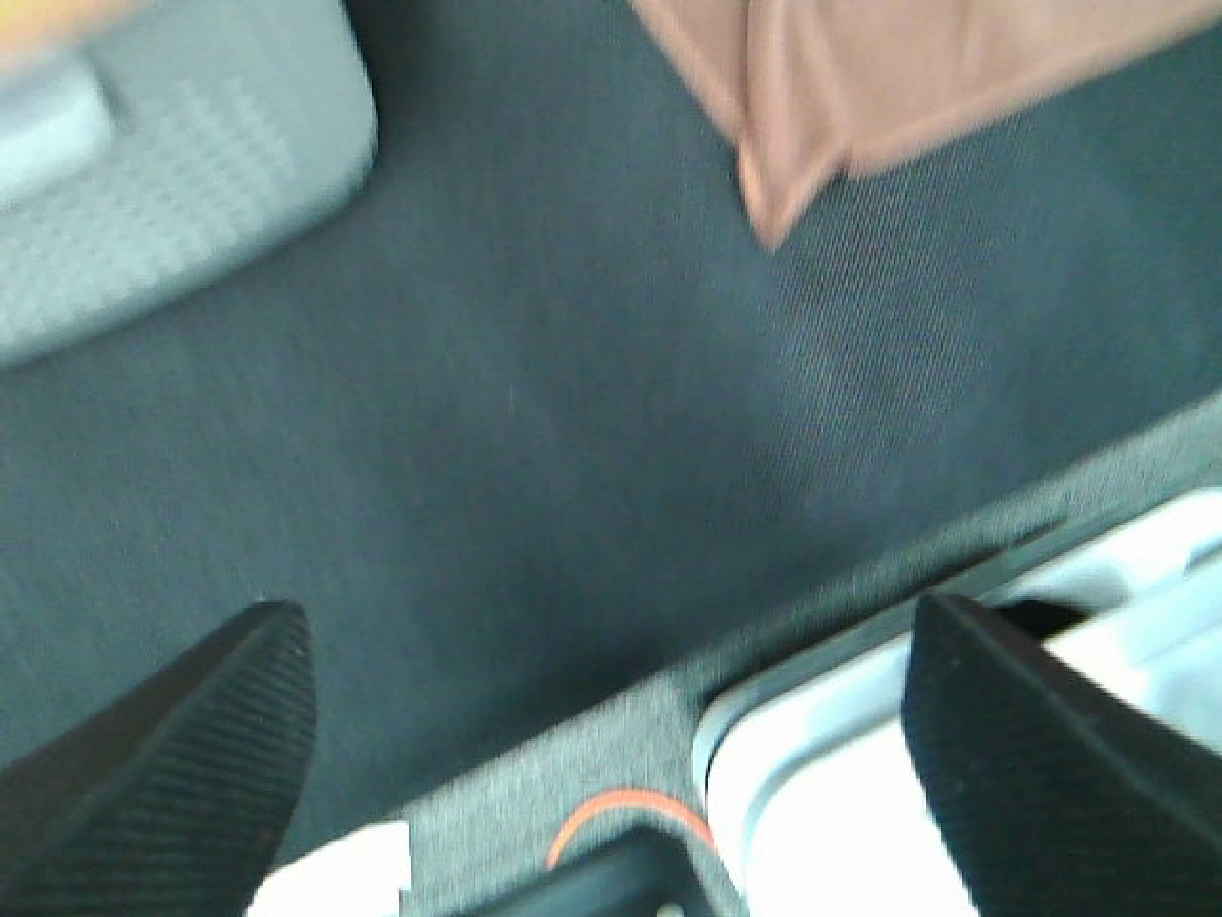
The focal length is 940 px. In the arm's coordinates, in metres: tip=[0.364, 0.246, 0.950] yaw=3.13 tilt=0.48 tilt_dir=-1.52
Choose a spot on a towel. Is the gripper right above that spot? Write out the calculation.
Towel: at (802, 98)
Where the gripper would land: (610, 572)
Offset right in the picture ≈ 0.071 m
Offset up in the picture ≈ 0.183 m
Picture right, in the arm's axes = (cos(yaw), sin(yaw)) = (cos(3.13), sin(3.13)) = (-1.000, 0.012)
Picture up, in the arm's axes = (-sin(yaw), cos(yaw)) = (-0.012, -1.000)
Move = offset right × picture right + offset up × picture up = 0.071 × (-1.000, 0.012) + 0.183 × (-0.012, -1.000) = (-0.073, -0.182) m
Goal = tip + move = (0.364, 0.246) + (-0.073, -0.182) = (0.291, 0.064) m
Length of the move = √((-0.073)² + (-0.182)²) = 0.196 m
Lined up (within 0.02 m)? 0.196 ≥ 0.02, so no
